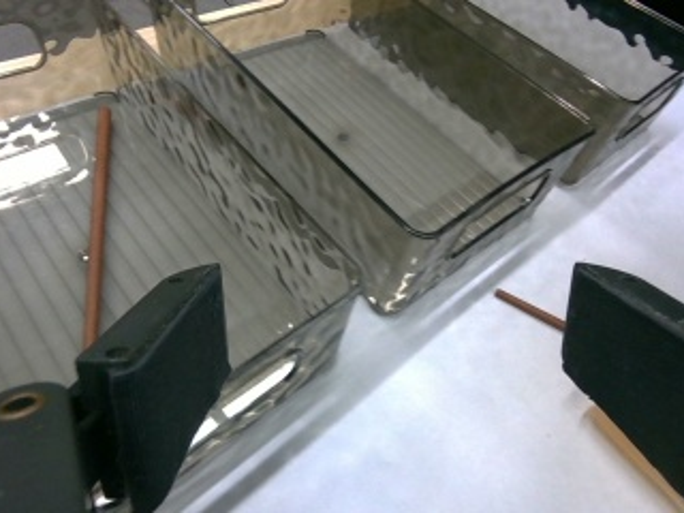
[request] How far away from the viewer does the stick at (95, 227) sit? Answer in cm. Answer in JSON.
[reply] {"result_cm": 26.2}
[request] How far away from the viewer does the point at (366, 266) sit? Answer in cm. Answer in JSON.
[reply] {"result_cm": 24.5}
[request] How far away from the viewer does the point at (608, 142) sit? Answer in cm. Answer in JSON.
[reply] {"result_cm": 31.5}
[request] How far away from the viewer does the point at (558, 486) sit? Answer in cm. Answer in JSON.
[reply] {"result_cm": 21.9}
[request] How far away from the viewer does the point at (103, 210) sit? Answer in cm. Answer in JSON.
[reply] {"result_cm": 27.0}
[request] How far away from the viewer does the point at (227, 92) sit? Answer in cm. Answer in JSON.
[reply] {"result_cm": 27.7}
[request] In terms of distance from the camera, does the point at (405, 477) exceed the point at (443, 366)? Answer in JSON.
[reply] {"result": false}
